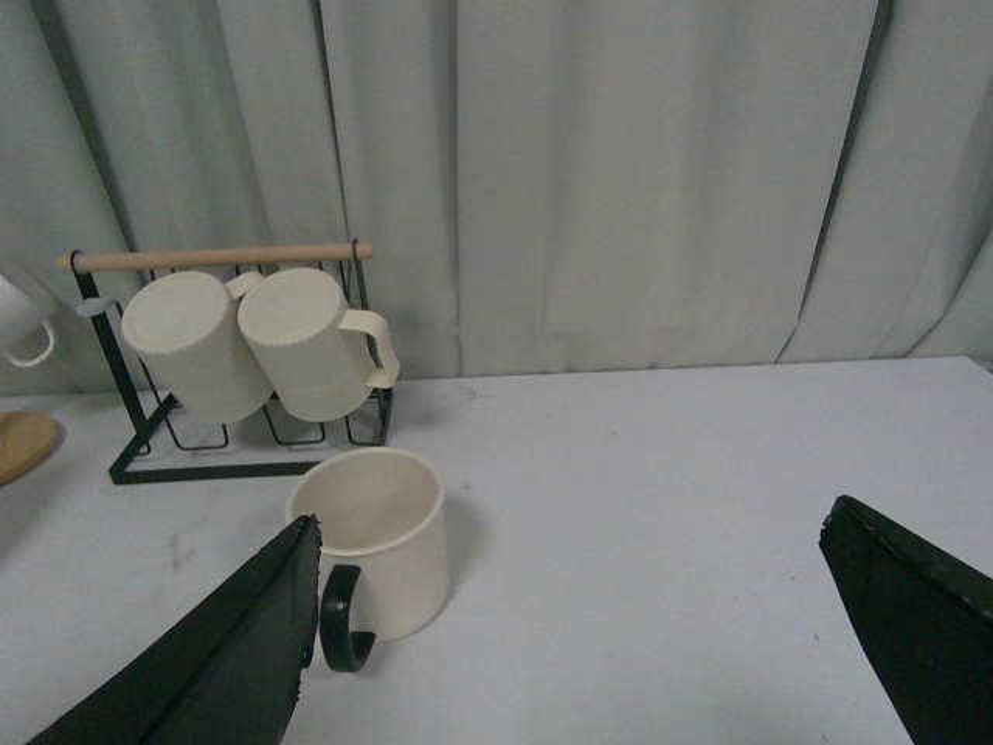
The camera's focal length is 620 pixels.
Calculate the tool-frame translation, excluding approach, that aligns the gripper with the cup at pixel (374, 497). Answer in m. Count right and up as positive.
(-0.093, -0.212)
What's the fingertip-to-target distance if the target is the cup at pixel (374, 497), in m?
0.341
